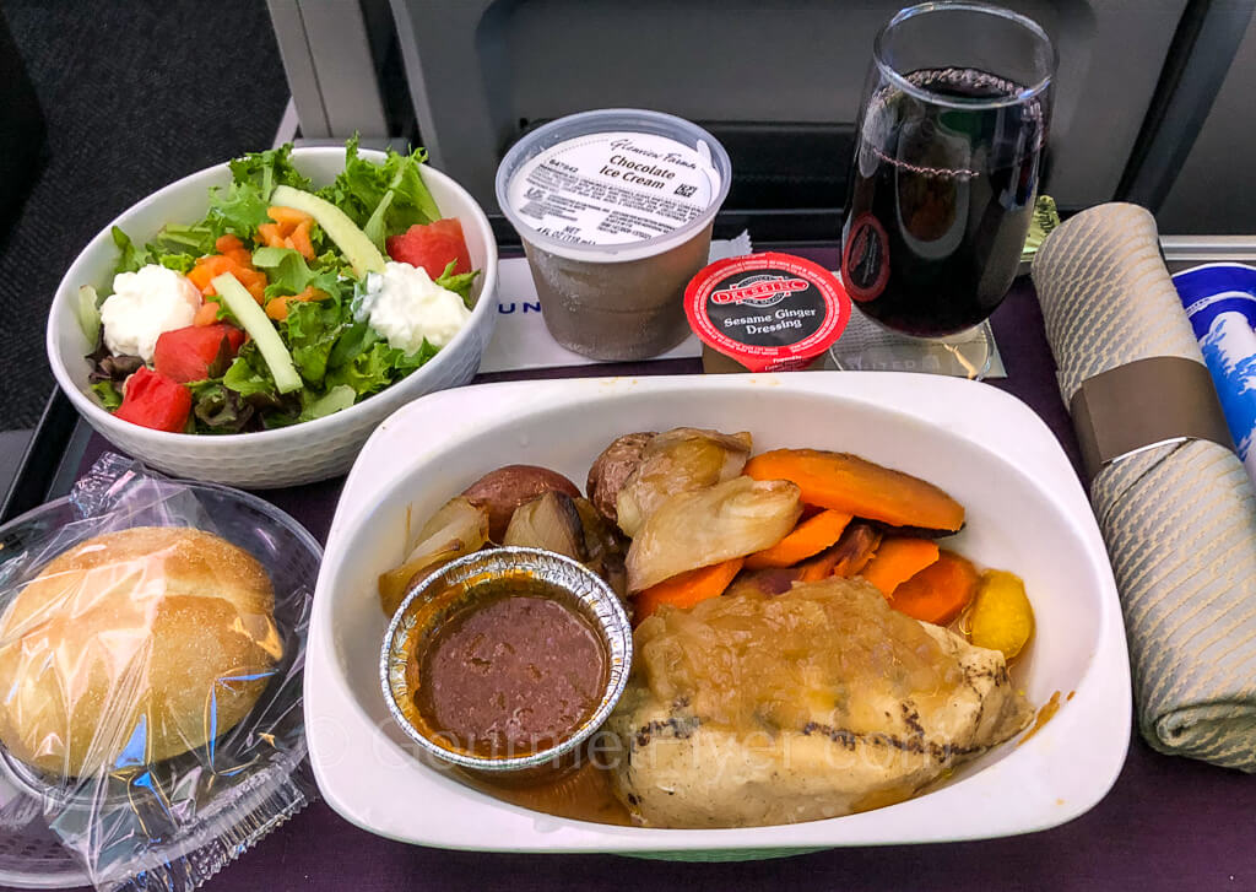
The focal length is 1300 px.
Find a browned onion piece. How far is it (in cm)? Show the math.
Location: (712, 528)
Opposite edges: (627, 562), (797, 492)
Size in the image = √((797 − 627)² + (562 − 492)²) = 184 px
Real size ≈ 4.9 cm
Depth = focal length × real size ÷ size in the image = 1300 × 4.9 ÷ 184 = 34.6 cm
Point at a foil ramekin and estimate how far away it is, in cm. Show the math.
Location: (465, 588)
Opposite edges: (379, 676), (626, 616)
Size in the image = √((626 − 379)² + (676 − 616)²) = 254 px
Real size ≈ 6.4 cm
Depth = focal length × real size ÷ size in the image = 1300 × 6.4 ÷ 254 = 32.8 cm
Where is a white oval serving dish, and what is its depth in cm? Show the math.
Location: (777, 416)
Opposite edges: (318, 605), (1115, 592)
Size in the image = √((1115 − 318)² + (605 − 592)²) = 797 px
Real size ≈ 21.2 cm
Depth = focal length × real size ÷ size in the image = 1300 × 21.2 ÷ 797 = 34.6 cm
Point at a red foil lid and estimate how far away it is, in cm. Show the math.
Location: (768, 309)
Opposite edges: (685, 304), (849, 315)
Size in the image = √((849 − 685)² + (315 − 304)²) = 164 px
Real size ≈ 5.1 cm
Depth = focal length × real size ÷ size in the image = 1300 × 5.1 ÷ 164 = 40.4 cm
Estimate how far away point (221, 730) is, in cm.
33.9
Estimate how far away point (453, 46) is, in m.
0.497
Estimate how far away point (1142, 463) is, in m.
0.366
